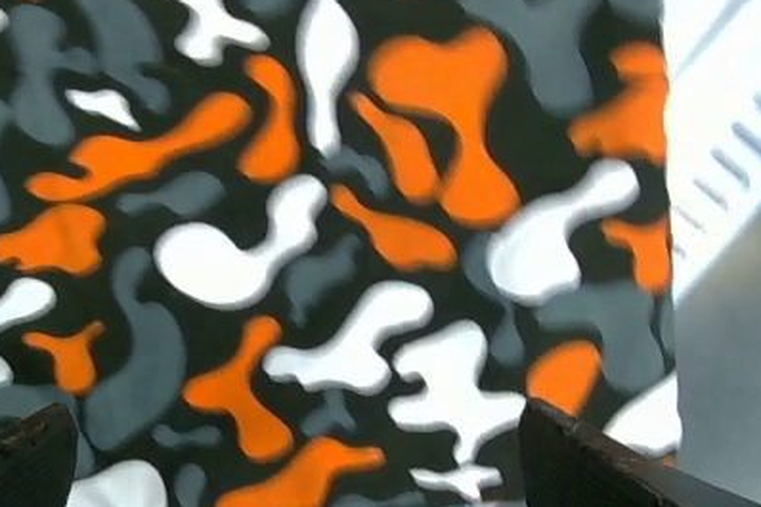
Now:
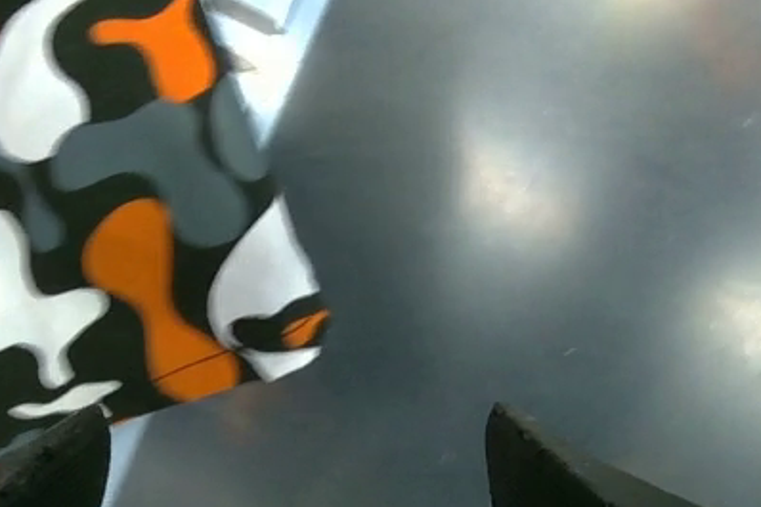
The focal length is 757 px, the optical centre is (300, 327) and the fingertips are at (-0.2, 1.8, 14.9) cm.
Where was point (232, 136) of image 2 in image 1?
[669, 321]
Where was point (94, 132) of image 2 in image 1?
[576, 291]
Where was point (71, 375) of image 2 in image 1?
[473, 457]
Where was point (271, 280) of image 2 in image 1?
[658, 424]
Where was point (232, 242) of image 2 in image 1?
[639, 389]
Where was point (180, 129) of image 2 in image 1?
[639, 307]
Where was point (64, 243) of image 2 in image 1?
[515, 359]
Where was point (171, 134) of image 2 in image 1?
[630, 309]
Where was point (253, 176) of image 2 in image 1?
[669, 353]
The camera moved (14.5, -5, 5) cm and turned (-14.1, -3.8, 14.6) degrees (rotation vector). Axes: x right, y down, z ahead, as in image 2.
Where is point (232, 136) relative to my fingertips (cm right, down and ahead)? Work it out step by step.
Match in image 1: (669, 321)
Lens distortion: small
Corrected for the turn = (669, 321) rotated by (14.1, 3.8, -14.6) degrees = (714, 19)
Parallax in x = 714 − 232 = 482 px
Pixels from centre = 714 − 300 = 414 px
Depth = (focal length × move right − pixels from centre × move ahead) / parallax = (757 × 14.5 − 414 × 5) / 482 = (10976.5 − 2070) / 482 = 8906.5 / 482 = 18.5 cm
Right of the camera = (x − centre x) × depth / focal length = (232 − 300) × 18.5 / 757 = -1.7 cm
Down from the camera = (y − centre y) × depth / focal length = (136 − 327) × 18.5 / 757 = -4.7 cm
From the fingertips = (right, down, depth) − fingertips = (-1.7, -4.7, 18.5) − (-0.2, 1.8, 14.9) = (-1.5, -6.5, 3.6) cm
Would the fingertips close on that exact spot? no
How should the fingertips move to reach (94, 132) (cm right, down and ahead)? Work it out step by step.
Match in image 1: (576, 291)
Lens distortion: small
Corrected for the turn = (576, 291) rotated by (14.1, 3.8, -14.6) degrees = (607, 14)
Parallax in x = 607 − 94 = 513 px
Pixels from centre = 607 − 300 = 307 px
Depth = (focal length × move right − pixels from centre × move ahead) / parallax = (757 × 14.5 − 307 × 5) / 513 = (10976.5 − 1535) / 513 = 9441.5 / 513 = 18.4 cm
Right of the camera = (x − centre x) × depth / focal length = (94 − 300) × 18.4 / 757 = -5.0 cm
Down from the camera = (y − centre y) × depth / focal length = (132 − 327) × 18.4 / 757 = -4.7 cm
From the fingertips = (right, down, depth) − fingertips = (-5.0, -4.7, 18.4) − (-0.2, 1.8, 14.9) = (-4.8, -6.5, 3.5) cm
Would the fingertips close on that exact spot? no
